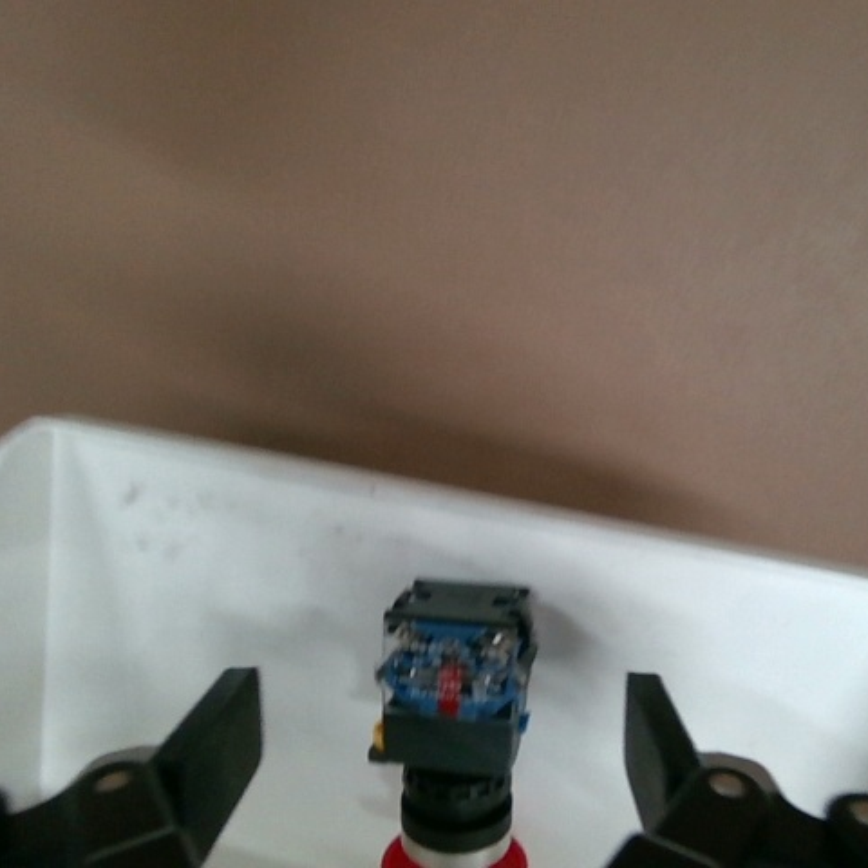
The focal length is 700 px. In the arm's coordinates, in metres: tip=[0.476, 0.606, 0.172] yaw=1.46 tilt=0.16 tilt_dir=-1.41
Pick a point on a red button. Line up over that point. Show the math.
Red button: pixel (454, 698)
Spot straight below the gripper: (458, 667)
Error right in the image ≈ 0.000 m
Error up in the image ≈ -0.006 m
Image right, in the arm's axes = (cos(yaw), sin(yaw)) = (cos(1.46), sin(1.46)) = (0.111, 0.994)
Image up, in the arm's axes = (-sin(yaw), cos(yaw)) = (-0.994, 0.111)
Move = error right × image right + error up × image up = 0.000 × (0.111, 0.994) + (-0.006) × (-0.994, 0.111) = (0.006, -0.001) m
Goal = tip + move = (0.476, 0.606) + (0.006, -0.001) = (0.482, 0.605) m
Distance to move = √(0.006² + (-0.001)²) = 0.006 m
Lined up to begin with (within 0.02 m)? 0.006 < 0.02, so yes
